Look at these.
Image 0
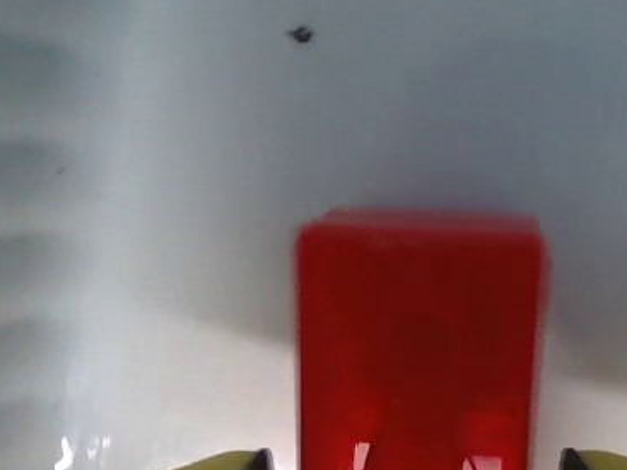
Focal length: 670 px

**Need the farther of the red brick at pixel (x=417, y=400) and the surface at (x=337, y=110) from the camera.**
surface at (x=337, y=110)

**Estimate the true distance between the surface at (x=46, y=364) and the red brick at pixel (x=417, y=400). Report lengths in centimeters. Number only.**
7.0

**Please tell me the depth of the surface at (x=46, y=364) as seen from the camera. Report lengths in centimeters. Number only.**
12.4

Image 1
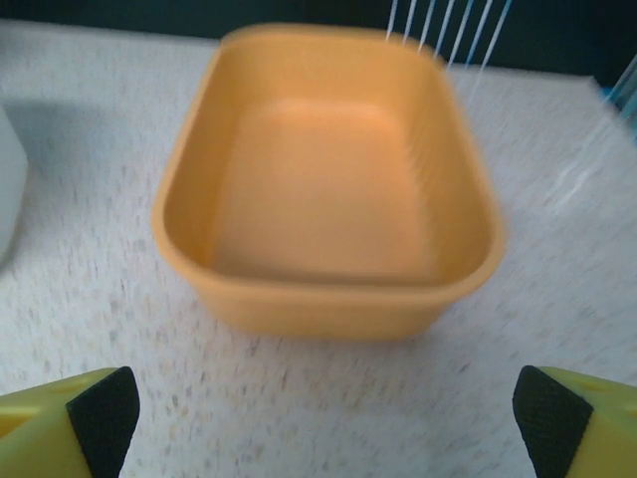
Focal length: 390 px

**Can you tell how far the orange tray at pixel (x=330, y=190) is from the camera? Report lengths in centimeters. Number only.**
28.2

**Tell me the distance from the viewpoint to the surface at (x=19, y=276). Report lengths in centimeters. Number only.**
22.0

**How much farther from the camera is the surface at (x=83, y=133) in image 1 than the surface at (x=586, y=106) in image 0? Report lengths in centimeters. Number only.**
21.2

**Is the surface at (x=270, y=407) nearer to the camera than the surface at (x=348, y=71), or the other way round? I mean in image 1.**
surface at (x=270, y=407)

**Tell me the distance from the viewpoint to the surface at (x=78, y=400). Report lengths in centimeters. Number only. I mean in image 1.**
7.3

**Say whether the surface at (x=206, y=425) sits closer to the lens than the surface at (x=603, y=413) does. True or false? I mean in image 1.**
False.

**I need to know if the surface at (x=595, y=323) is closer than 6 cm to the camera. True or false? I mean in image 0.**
False.

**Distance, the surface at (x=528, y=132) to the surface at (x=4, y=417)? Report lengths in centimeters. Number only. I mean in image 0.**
9.6

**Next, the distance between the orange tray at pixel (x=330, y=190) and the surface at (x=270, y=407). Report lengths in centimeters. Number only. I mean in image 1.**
15.4

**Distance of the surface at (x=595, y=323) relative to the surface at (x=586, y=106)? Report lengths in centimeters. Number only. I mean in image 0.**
3.5

